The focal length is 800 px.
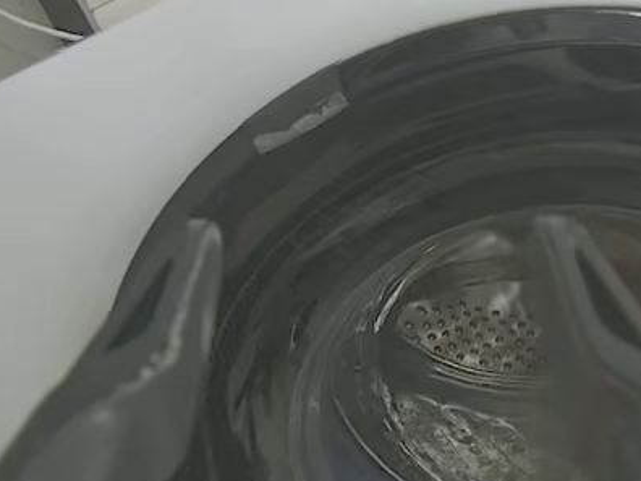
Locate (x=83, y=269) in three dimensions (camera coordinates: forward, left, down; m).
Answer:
(0.462, 0.132, 0.015)

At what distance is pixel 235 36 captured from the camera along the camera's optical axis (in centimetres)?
38.3

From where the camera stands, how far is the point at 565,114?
328 mm

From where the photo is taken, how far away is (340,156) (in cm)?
35.9

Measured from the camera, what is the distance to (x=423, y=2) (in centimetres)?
35.1

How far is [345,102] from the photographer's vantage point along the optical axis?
35.1 centimetres

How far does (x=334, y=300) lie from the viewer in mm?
423

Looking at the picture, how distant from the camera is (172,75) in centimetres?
40.1

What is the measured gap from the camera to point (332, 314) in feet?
1.416

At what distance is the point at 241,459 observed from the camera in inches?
18.22
